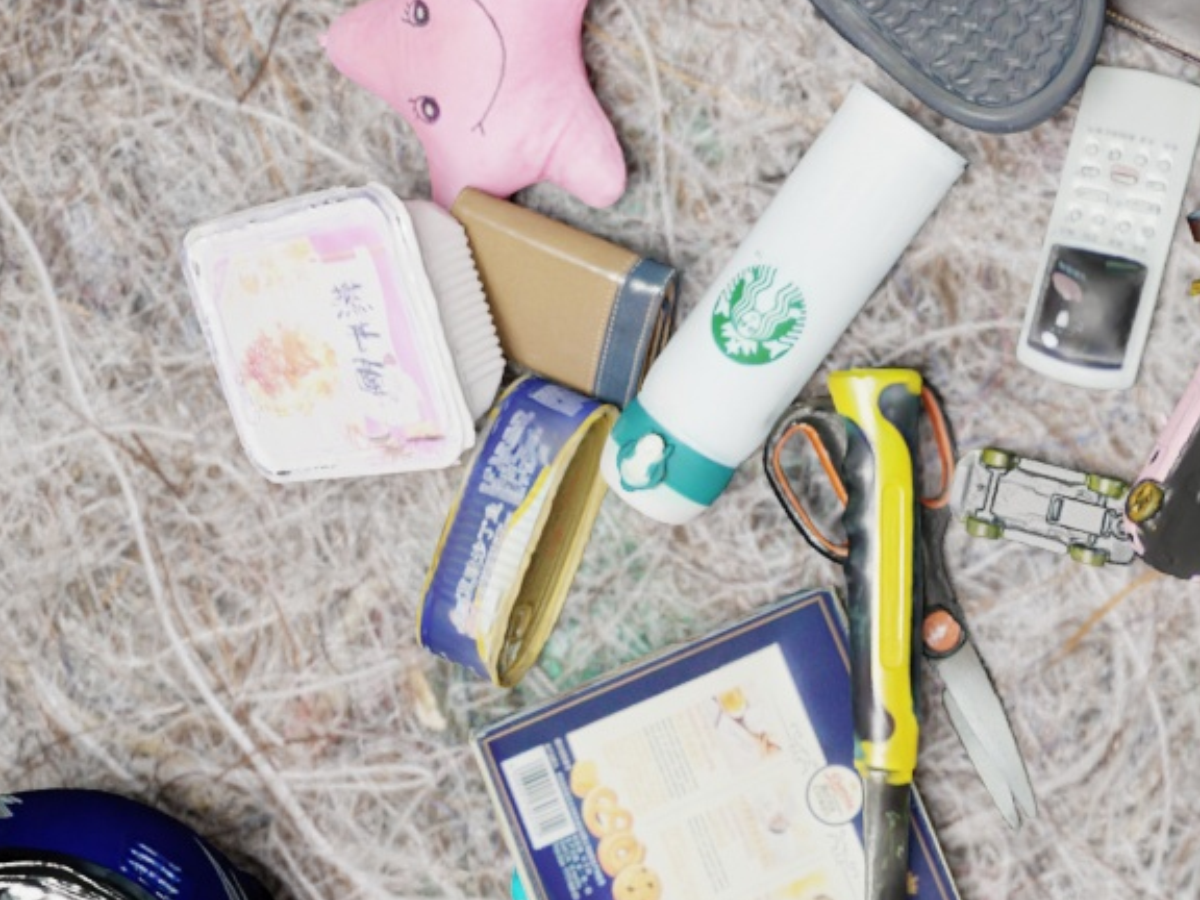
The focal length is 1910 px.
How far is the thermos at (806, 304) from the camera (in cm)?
90.4
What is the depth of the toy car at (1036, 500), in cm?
89.0
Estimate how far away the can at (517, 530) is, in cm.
93.3
